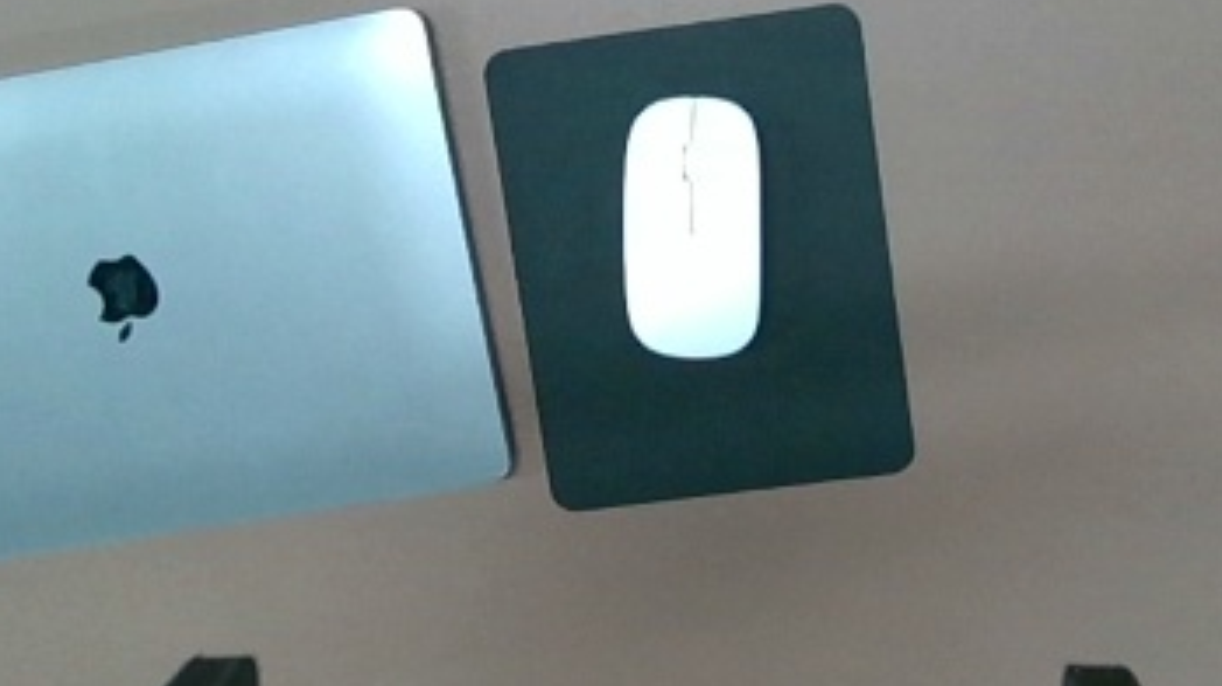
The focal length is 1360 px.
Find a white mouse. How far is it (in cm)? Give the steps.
Location: (695, 152)
Endpoints: (693, 96), (693, 358)
Span in pixels = 358 - 96 = 262 px
Physical span ≈ 11.3 cm
Distance = focal length * physical span / span in pixels = 1360 * 11.3 / 262 = 58.7 cm
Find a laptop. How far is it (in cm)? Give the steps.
Location: (120, 299)
Endpoints: (94, 66), (176, 531)
Span in pixels = sqrt((176 - 94)^2 + (531 - 66)^2) = 472 px
Physical span ≈ 21.1 cm
Distance = focal length * physical span / span in pixels = 1360 * 21.1 / 472 = 60.8 cm
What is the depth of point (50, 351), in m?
0.601
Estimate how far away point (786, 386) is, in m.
0.598
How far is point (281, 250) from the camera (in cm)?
59.0
